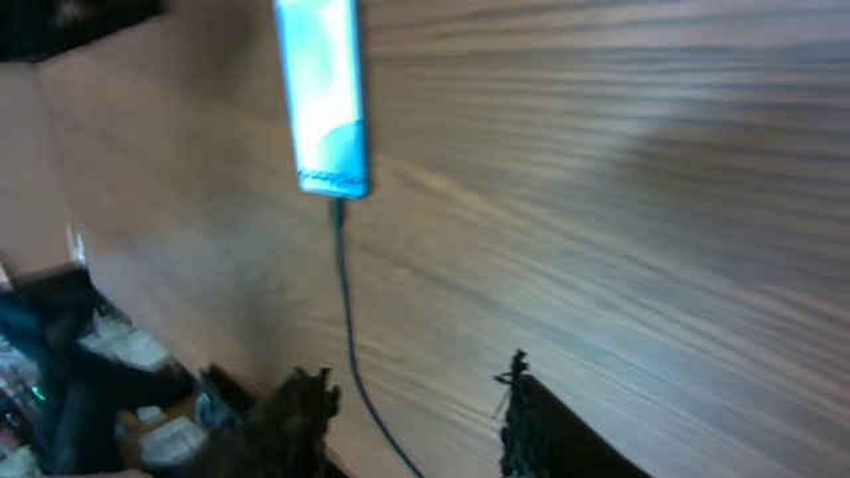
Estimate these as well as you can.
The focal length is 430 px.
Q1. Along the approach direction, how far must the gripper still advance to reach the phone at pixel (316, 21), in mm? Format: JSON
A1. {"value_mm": 258}

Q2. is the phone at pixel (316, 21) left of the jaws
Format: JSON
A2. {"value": true}

